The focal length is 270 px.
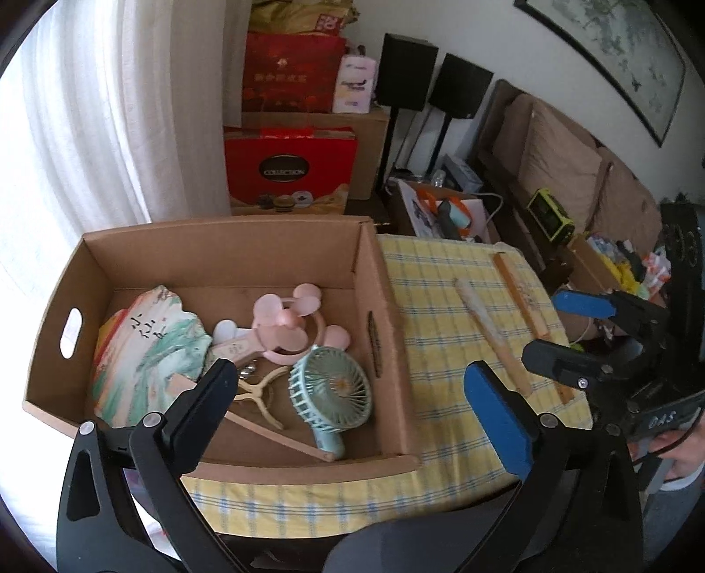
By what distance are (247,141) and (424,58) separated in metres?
0.515

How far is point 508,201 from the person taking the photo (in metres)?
0.779

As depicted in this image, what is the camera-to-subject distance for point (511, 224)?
2.444 feet

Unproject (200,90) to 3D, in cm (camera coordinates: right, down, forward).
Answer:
(-20.8, -27.0, 26.3)

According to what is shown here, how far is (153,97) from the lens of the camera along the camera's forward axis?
6.44 inches

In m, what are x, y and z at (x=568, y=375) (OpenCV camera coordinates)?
(0.104, 0.043, 0.093)

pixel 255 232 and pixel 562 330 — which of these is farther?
pixel 562 330

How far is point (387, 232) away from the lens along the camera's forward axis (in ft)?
2.526

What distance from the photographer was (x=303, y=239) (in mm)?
283

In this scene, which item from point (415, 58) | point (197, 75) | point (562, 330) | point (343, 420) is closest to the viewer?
point (343, 420)

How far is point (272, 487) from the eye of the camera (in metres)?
0.200

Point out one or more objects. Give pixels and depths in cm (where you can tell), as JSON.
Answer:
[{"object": "sofa", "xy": [564, 159], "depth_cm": 73.1}, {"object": "white curtain", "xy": [102, 115]}, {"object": "cardboard box", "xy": [379, 282], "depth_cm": 23.0}, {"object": "yellow checked table", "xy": [445, 423], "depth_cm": 26.3}, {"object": "painted hand fan", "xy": [146, 348], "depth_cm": 24.8}, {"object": "teal handheld fan", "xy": [331, 392], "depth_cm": 22.3}]

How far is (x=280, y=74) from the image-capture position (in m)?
0.462

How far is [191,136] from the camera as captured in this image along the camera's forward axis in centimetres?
28.8

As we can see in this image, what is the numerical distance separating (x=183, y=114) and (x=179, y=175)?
81mm

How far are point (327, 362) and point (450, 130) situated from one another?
113.4cm

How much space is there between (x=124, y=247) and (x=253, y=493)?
314 mm

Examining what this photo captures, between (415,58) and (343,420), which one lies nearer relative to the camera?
(343,420)
